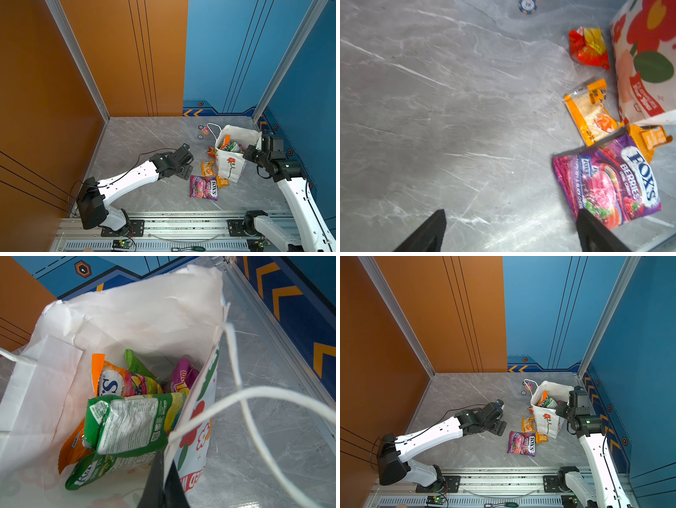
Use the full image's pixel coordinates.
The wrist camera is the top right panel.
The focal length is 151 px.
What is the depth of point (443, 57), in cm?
29.7
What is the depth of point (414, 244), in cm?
6.5
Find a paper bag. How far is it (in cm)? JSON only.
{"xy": [674, 70], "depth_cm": 18.4}
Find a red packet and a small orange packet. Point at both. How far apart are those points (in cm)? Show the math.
Red packet: at (589, 49), depth: about 27.1 cm
Small orange packet: at (649, 139), depth: about 27.3 cm
Difference across the image: about 18.8 cm
Depth difference = 27.3 - 27.1 = 0.2 cm
Total distance = sqrt(difference across the image^2 + depth difference^2) = sqrt(18.8^2 + 0.2^2) = 18.8 cm
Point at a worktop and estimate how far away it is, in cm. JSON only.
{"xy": [418, 116], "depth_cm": 27.6}
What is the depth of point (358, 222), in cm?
24.4
